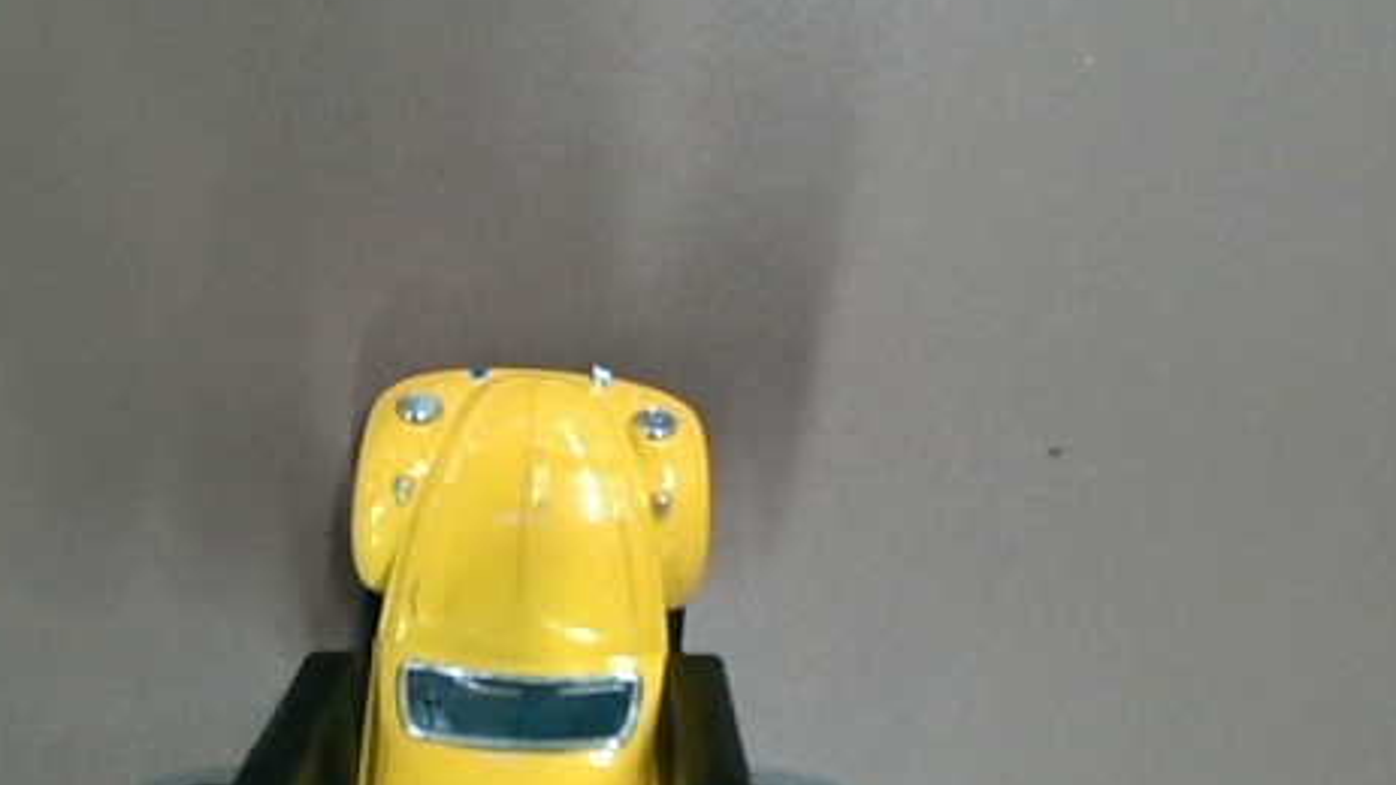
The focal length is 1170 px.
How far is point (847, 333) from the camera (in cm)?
17.1
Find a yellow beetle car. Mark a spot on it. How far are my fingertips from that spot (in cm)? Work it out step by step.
Where the fingertips would meet: pixel (519, 719), depth: about 16.4 cm
Yellow beetle car: pixel (533, 502), depth: about 14.1 cm
Ahead = object depth - fingertip depth = 14.1 - 16.4 = -2.3 cm
Right of the fingertips: about 0.3 cm
Down from the fingertips: about -3.5 cm
Distance = sqrt(ahead^2 + right^2 + down^2) = sqrt((-2.3)^2 + 0.3^2 + (-3.5)^2) = 4.2 cm
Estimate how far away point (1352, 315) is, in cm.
17.7
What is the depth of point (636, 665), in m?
0.139
